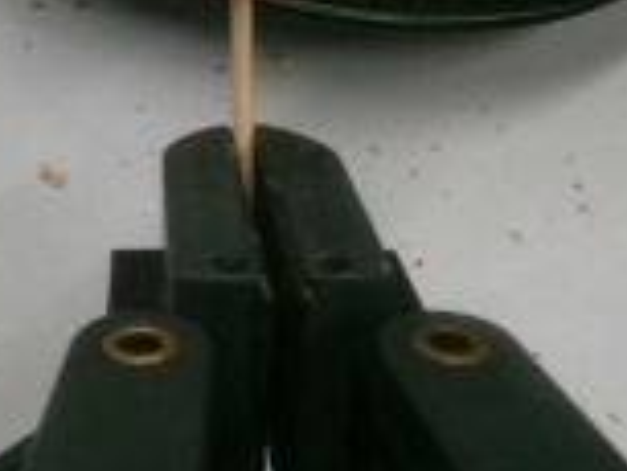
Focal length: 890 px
Question: How far is point (38, 145) from where the picture was taken?
Answer: From the viewpoint of this photo, point (38, 145) is 16.3 cm away.

Question: Camera distance of point (510, 88)?
Answer: From the look of it, point (510, 88) is 20.2 cm from the camera.

Question: Find the distance between point (583, 239) and point (510, 88).
Answer: Measured in 3D, the distance from point (583, 239) to point (510, 88) is 3.9 cm.

Question: Could you estimate how far point (256, 198) is from the camera?
Answer: Point (256, 198) sits 9.5 cm from the camera.

Question: How far into the scene is point (456, 415), counting from the camera?
Answer: Point (456, 415) appears at a camera distance of 6.5 cm.

